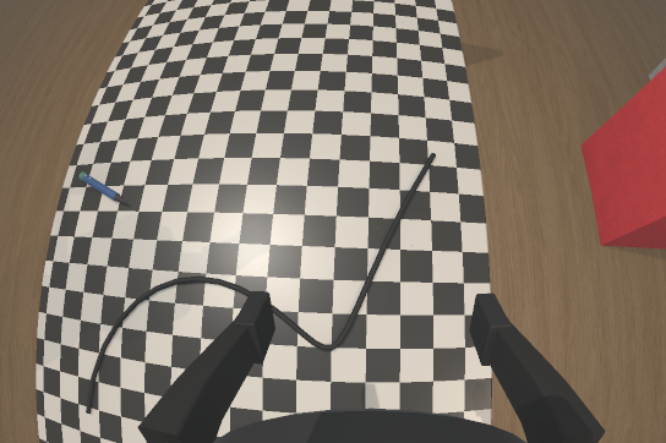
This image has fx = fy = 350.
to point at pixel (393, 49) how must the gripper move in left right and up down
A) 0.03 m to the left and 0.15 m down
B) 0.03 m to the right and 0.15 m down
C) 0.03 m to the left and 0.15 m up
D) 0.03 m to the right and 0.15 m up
D
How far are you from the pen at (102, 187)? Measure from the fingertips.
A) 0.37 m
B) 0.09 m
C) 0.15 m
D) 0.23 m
A
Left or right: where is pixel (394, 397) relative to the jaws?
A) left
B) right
B
